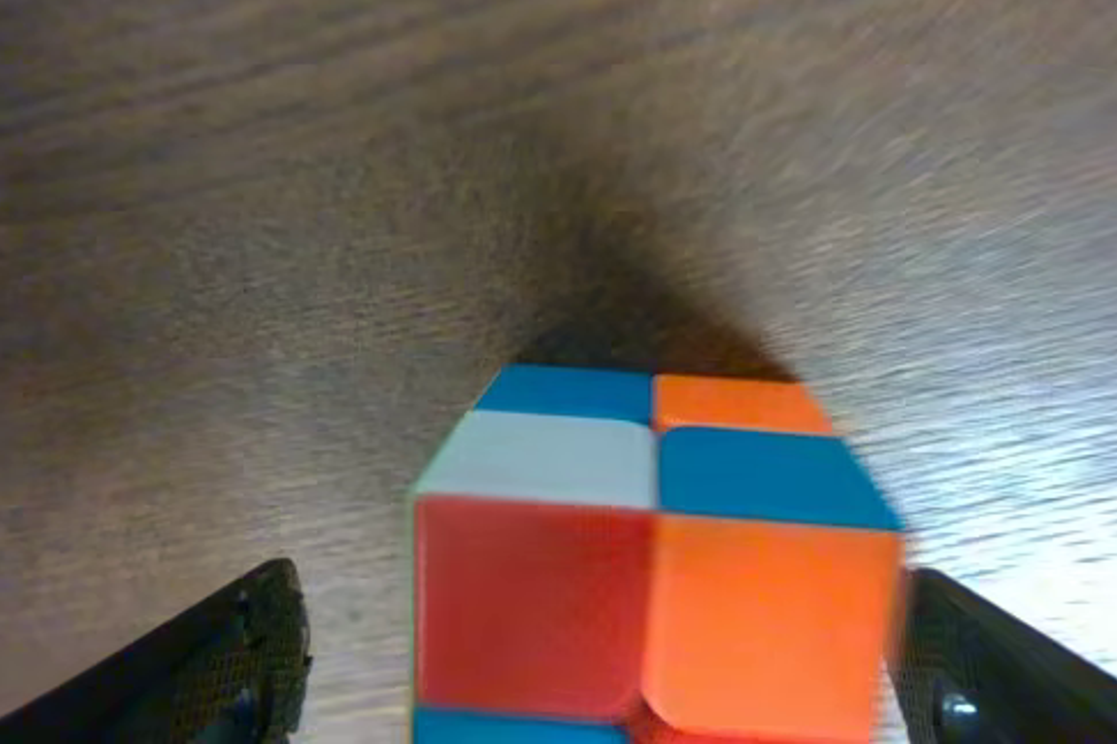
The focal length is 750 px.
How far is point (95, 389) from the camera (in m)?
0.128
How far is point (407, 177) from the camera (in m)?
0.118
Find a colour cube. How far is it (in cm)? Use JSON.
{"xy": [660, 529], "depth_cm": 7.4}
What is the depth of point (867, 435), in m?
0.122
